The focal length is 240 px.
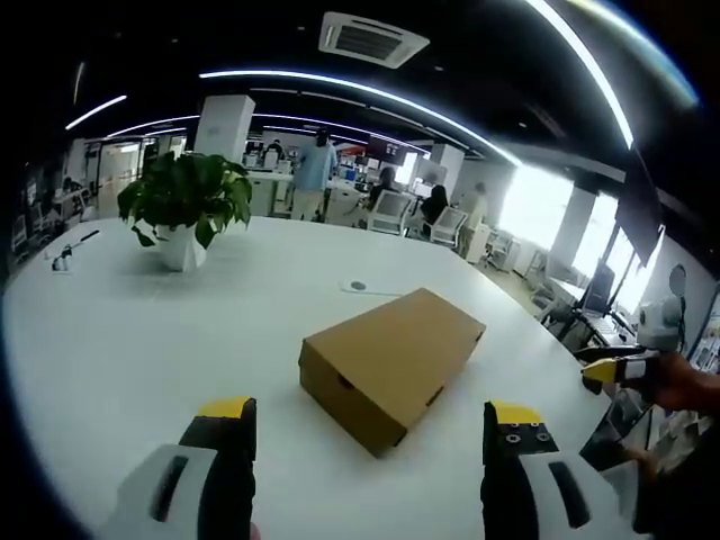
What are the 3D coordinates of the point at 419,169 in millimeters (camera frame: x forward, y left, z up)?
(3296, -750, 1940)

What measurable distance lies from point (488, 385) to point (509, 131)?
496.2 centimetres

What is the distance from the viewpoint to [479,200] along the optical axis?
9.775ft

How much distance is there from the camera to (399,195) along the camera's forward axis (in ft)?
8.127

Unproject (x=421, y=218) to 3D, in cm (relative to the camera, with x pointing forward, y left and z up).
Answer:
(310.0, -69.0, 102.4)

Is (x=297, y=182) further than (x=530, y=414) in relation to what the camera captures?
Yes

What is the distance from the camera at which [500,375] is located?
1.415 feet

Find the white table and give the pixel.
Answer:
(101, 338)

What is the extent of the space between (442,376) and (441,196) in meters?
2.988

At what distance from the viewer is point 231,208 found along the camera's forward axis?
0.462 meters

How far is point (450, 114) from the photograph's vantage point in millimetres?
3295

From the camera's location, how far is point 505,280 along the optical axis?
3508mm

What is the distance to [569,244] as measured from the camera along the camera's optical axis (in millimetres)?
3037

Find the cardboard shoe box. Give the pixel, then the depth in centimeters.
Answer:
[389,368], 26.2 centimeters

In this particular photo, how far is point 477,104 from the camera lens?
2.822 m

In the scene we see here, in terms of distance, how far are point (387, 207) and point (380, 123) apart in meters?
3.929

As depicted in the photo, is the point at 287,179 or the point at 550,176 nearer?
the point at 287,179

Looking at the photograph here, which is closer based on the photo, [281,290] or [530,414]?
[530,414]

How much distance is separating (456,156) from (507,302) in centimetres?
537.3
